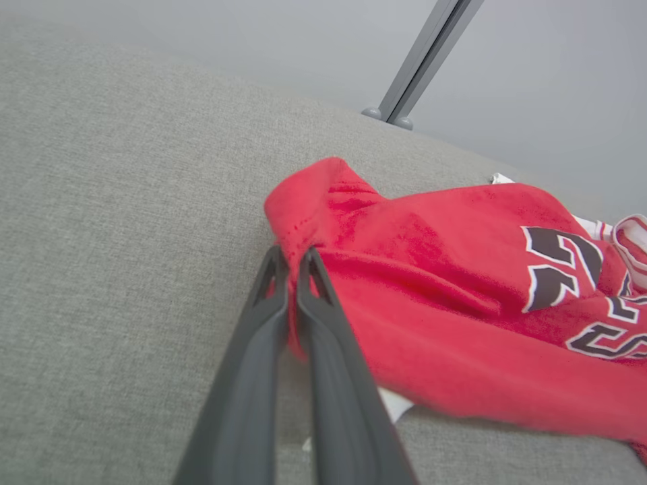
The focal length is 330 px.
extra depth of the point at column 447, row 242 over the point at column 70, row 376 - 6.3 centimeters
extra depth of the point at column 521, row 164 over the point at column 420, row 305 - 55.6 centimeters
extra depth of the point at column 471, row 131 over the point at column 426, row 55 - 10.3 centimeters
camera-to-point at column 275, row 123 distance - 27.3 centimeters
